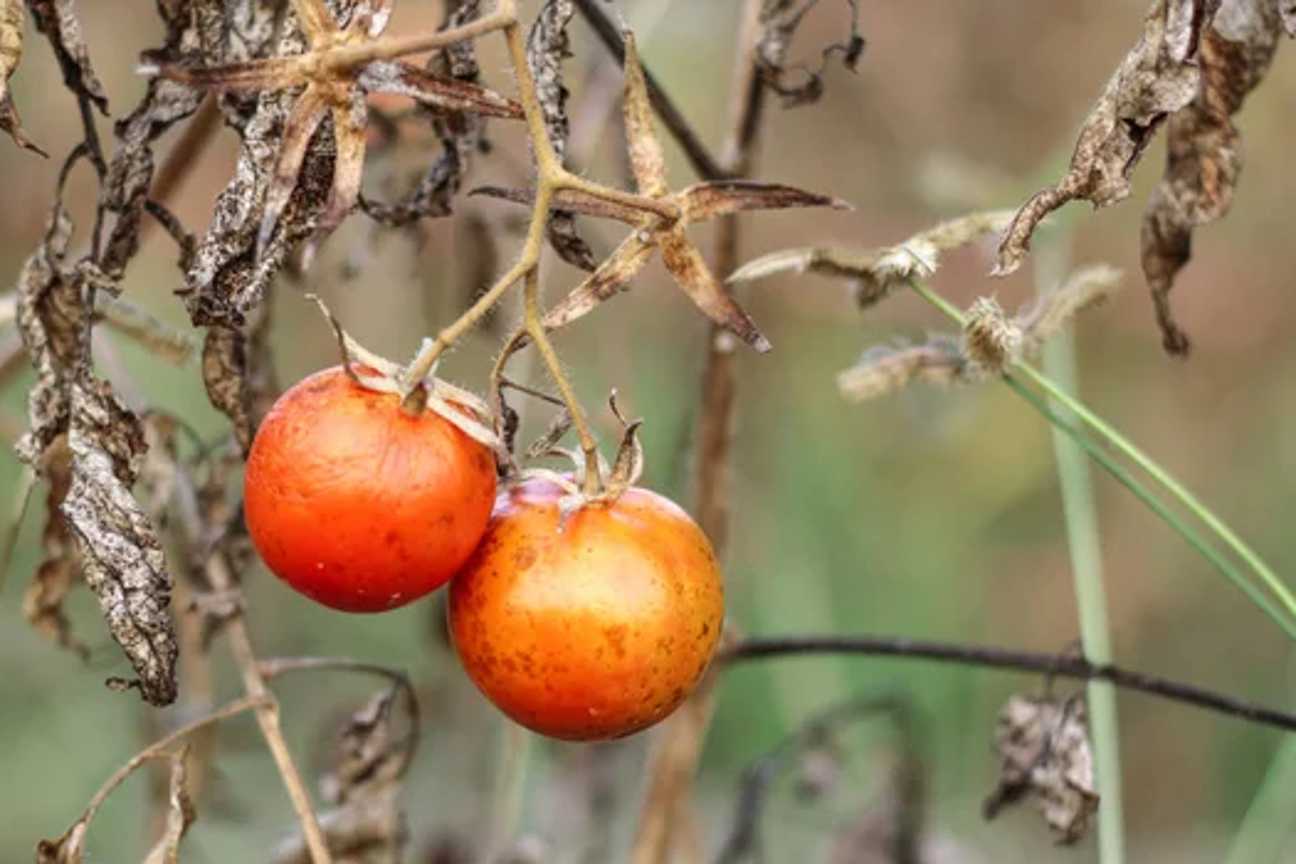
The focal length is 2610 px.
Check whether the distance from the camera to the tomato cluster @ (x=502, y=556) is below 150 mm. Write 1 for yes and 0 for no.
0
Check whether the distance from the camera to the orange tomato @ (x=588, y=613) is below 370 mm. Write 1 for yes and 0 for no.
1
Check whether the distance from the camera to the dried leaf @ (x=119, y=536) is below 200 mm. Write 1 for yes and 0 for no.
0
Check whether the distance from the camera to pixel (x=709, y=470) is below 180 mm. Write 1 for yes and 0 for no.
0
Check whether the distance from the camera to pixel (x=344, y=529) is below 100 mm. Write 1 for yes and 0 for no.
0
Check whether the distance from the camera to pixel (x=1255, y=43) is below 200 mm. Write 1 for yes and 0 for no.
0
